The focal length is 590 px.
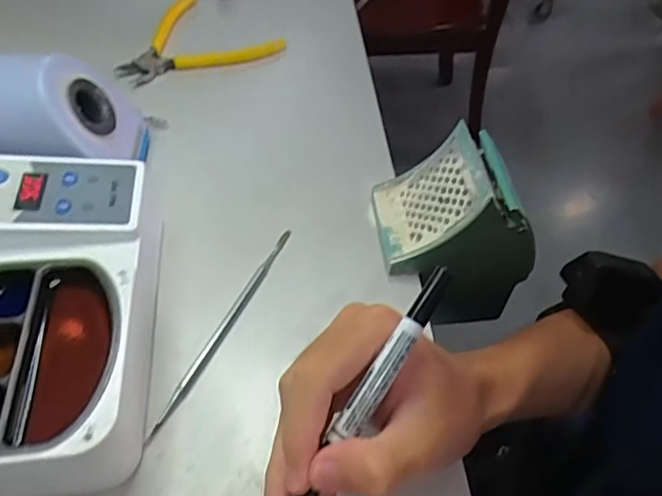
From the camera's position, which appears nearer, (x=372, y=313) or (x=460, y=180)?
(x=372, y=313)

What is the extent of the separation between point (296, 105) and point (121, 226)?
476mm

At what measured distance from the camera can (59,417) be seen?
1.002ft

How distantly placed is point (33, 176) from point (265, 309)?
0.161m

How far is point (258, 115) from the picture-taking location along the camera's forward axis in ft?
2.475

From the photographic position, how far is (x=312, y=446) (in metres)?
0.244

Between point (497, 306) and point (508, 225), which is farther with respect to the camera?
point (497, 306)

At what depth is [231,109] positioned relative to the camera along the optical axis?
70.1 cm

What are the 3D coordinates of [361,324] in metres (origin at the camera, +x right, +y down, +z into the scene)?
(0.014, 0.034, 0.267)

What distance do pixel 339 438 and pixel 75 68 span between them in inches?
12.31

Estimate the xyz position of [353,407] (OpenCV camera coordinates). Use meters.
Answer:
(0.010, 0.068, 0.252)

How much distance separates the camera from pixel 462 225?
0.381m

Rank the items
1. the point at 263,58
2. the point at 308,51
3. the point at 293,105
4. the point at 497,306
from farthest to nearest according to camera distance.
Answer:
the point at 293,105 > the point at 308,51 > the point at 263,58 > the point at 497,306

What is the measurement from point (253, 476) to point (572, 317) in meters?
0.238

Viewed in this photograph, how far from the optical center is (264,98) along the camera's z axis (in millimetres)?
719

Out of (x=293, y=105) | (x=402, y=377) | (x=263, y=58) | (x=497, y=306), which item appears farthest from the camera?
(x=293, y=105)

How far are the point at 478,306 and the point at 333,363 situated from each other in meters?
0.240

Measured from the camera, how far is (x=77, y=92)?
1.375 ft

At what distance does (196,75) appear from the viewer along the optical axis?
23.69 inches

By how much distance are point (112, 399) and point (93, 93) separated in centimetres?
23.8

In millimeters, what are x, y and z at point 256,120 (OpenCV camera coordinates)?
(-94, -163, 767)

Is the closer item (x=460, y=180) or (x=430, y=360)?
(x=430, y=360)

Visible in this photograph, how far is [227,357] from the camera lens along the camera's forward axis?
36.4 cm
